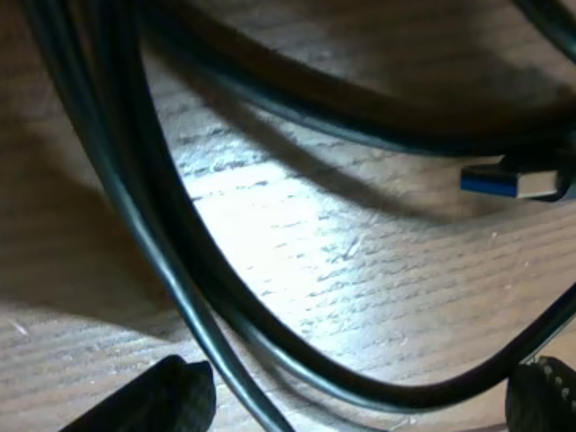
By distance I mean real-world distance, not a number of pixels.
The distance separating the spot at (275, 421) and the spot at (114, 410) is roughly 5 centimeters.
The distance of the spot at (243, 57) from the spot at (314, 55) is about 1 centimeter.
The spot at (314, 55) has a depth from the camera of 8 centimeters.
